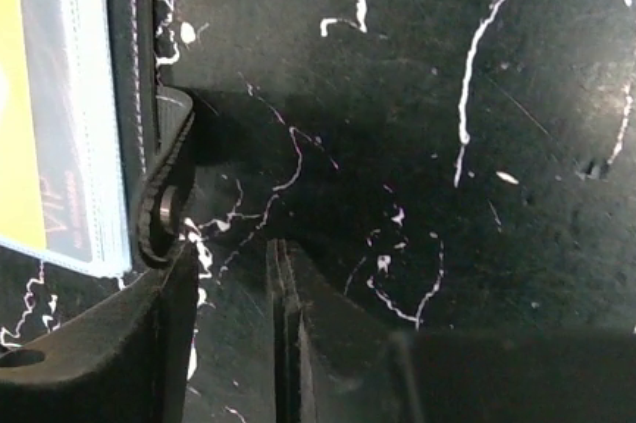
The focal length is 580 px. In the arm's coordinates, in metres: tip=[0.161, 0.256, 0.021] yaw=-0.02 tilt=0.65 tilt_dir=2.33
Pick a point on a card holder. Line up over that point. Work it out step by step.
Card holder: at (87, 16)
Going straight down, the gripper lands at: (245, 235)
Offset right in the image ≈ -0.036 m
Offset up in the image ≈ 0.056 m
Image right, in the arm's axes = (cos(yaw), sin(yaw)) = (cos(-0.02), sin(-0.02)) = (1.000, -0.020)
Image up, in the arm's axes = (-sin(yaw), cos(yaw)) = (0.020, 1.000)
Move = offset right · image right + offset up · image up = -0.036 · (1.000, -0.020) + 0.056 · (0.020, 1.000) = (-0.035, 0.057) m
Target = tip + move = (0.161, 0.256) + (-0.035, 0.057) = (0.126, 0.313) m
Length of the move = √((-0.035)² + 0.057²) = 0.067 m
Lined up before the move (within 0.02 m)? 0.067 ≥ 0.02, so no
